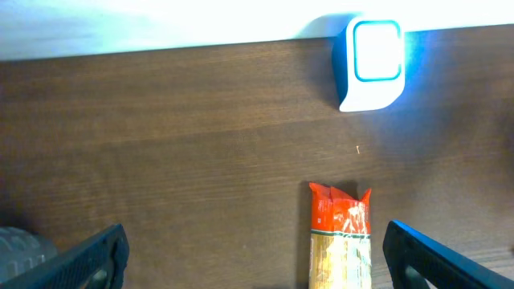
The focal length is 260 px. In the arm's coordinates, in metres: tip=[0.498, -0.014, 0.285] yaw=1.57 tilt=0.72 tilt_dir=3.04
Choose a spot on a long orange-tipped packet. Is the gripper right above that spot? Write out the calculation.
Long orange-tipped packet: pixel (340, 270)
Where the gripper would land: (239, 219)
Gap right in the image ≈ 0.134 m
Gap up in the image ≈ -0.063 m
Image right, in the arm's axes = (cos(yaw), sin(yaw)) = (cos(1.57), sin(1.57)) = (0.001, 1.000)
Image up, in the arm's axes = (-sin(yaw), cos(yaw)) = (-1.000, 0.001)
Move = gap right × image right + gap up × image up = 0.134 × (0.001, 1.000) + (-0.063) × (-1.000, 0.001) = (0.063, 0.134) m
New position = tip + move = (0.498, -0.014) + (0.063, 0.134) = (0.561, 0.120) m
Length of the move = √(0.063² + 0.134²) = 0.148 m
Lined up (within 0.02 m)? 0.148 ≥ 0.02, so no
